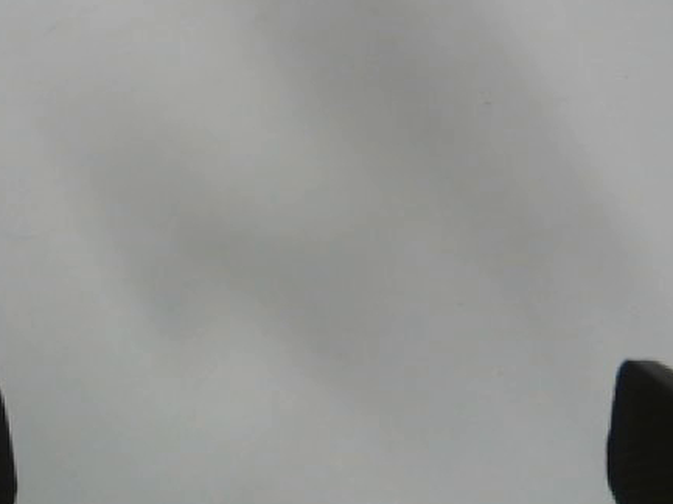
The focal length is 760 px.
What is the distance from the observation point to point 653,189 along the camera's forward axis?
0.26 m

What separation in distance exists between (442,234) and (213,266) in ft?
0.26

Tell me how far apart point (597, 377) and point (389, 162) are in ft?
0.33

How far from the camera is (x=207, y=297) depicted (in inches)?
10.21

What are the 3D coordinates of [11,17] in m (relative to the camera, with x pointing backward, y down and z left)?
(-0.251, -0.078, 0.109)

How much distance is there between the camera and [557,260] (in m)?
0.26

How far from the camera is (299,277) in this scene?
10.21 inches

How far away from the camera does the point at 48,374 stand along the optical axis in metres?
0.26

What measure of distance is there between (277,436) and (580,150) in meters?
0.14

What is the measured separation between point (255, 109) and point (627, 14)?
0.412ft

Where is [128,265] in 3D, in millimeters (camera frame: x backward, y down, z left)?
(-258, 4, 71)

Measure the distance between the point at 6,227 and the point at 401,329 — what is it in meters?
0.14

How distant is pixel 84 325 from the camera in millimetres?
259

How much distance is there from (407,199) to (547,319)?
0.06m

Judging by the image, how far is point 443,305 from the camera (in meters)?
0.26

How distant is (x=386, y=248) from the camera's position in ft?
0.85

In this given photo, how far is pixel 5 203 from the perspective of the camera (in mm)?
256

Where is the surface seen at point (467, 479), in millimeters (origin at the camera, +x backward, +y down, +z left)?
(-265, 76, -44)
